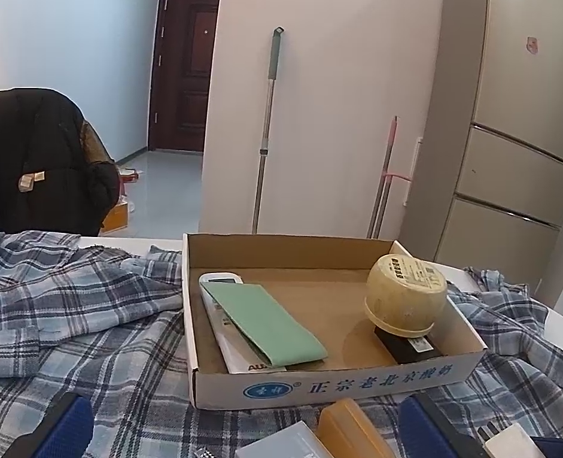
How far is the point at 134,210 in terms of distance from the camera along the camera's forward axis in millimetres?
2480

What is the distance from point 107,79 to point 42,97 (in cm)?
210.3

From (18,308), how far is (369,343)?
0.31 m

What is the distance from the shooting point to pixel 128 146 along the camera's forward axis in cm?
361.6

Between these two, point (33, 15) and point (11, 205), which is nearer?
point (11, 205)

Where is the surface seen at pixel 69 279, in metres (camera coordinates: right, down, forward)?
(-0.195, 0.042, 0.297)

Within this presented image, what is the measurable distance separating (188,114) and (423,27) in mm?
3178

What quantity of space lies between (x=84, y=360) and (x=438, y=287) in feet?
0.95

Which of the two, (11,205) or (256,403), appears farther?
(11,205)

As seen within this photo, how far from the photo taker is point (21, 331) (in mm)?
226

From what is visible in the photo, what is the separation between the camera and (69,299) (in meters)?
0.28

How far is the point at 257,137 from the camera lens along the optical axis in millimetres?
1572

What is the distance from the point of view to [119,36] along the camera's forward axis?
2901 millimetres

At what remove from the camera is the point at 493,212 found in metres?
1.15

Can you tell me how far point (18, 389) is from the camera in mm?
190

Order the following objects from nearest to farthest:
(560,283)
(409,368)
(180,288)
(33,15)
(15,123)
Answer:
1. (409,368)
2. (180,288)
3. (15,123)
4. (560,283)
5. (33,15)

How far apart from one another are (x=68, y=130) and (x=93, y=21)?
6.396 feet

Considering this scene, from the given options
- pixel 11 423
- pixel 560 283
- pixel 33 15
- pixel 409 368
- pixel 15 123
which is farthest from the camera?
pixel 33 15

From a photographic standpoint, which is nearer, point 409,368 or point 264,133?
point 409,368

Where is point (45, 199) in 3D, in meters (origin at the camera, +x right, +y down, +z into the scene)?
(-0.839, -0.137, 1.132)

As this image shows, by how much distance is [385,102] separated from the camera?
1.50m

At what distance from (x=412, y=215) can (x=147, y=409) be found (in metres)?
1.53

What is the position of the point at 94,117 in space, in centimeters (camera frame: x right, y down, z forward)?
(-155.2, -101.2, 277.0)
